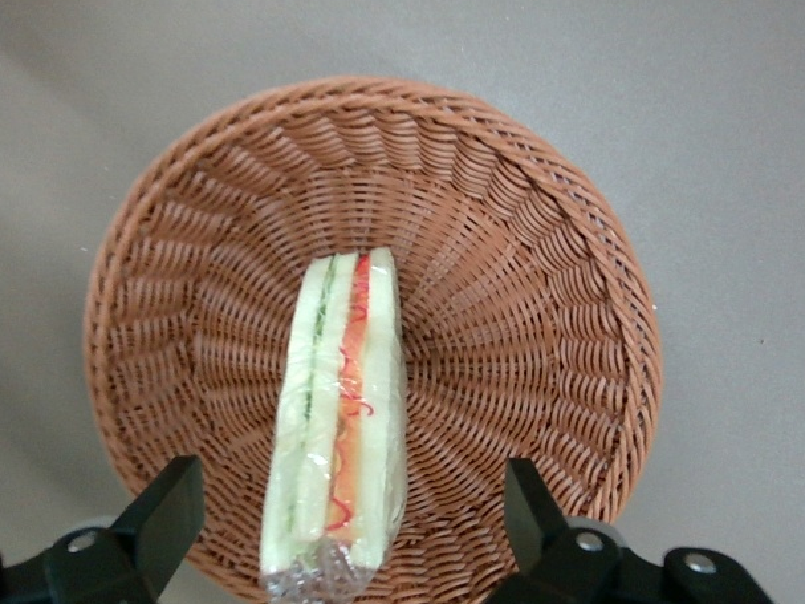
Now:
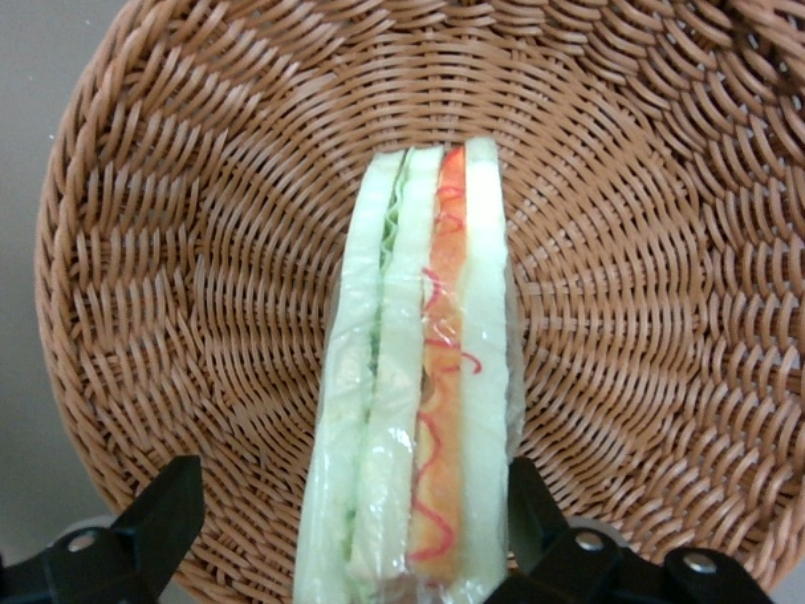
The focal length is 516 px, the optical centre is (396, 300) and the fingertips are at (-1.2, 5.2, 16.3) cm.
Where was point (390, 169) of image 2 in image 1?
[322, 272]
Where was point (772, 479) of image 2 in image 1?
[595, 468]
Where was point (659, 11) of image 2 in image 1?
[487, 164]
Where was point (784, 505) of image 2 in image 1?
[600, 485]
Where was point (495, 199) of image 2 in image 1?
[387, 294]
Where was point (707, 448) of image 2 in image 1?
[563, 448]
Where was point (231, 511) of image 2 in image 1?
[231, 515]
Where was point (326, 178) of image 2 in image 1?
[282, 273]
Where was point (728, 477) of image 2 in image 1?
[574, 467]
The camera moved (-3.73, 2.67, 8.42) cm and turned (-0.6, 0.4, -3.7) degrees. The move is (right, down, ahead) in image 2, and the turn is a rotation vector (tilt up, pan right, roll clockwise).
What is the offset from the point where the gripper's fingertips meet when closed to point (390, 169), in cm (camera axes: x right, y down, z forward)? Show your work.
Same point in image 1: (322, 272)
Lens distortion: small
With the camera's turn undone = (322, 272) rotated by (0.6, -0.4, 3.7) degrees = (320, 262)
Shift in y = 262 - 169 = 93 px
Pixels from centre = 262 - 300 = -38 px
Depth = (focal length * move down - pixels from centre * move ahead) / shift = (516 * 2.67 - (-38) * 8.42) / 93 = (1377.72 - (-319.96)) / 93 = 1697.68 / 93 = 18.3 cm
Right of the camera = (x - centre x) * depth / focal length = (390 - 396) * 18.3 / 516 = -0.2 cm
Down from the camera = (y - centre y) * depth / focal length = (169 - 300) * 18.3 / 516 = -4.6 cm
Offset = (right, down, depth) - fingertips = (-0.2, -4.6, 18.3) - (-1.2, 5.2, 16.3) = (1.0, -9.8, 2.0) cm
Between the fingers? no
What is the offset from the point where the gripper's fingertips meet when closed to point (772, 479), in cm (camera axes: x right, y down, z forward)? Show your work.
Same point in image 1: (595, 468)
Lens distortion: small
With the camera's turn undone = (595, 468) rotated by (0.6, -0.4, 3.7) degrees = (579, 474)
Shift in x = 579 - 772 = -193 px
Pixels from centre = 579 - 396 = 183 px
Depth = (focal length * move right - pixels from centre * move ahead) / shift = (516 * (-3.73) - 183 * 8.42) / (-193) = (-1924.68 - 1540.86) / (-193) = -3465.54 / (-193) = 18.0 cm
Right of the camera ~ 13.3 cm
Down from the camera ~ 6.3 cm
Offset = (right, down, depth) - fingertips = (13.3, 6.3, 18.0) - (-1.2, 5.2, 16.3) = (14.5, 1.1, 1.7) cm
Between the fingers? no
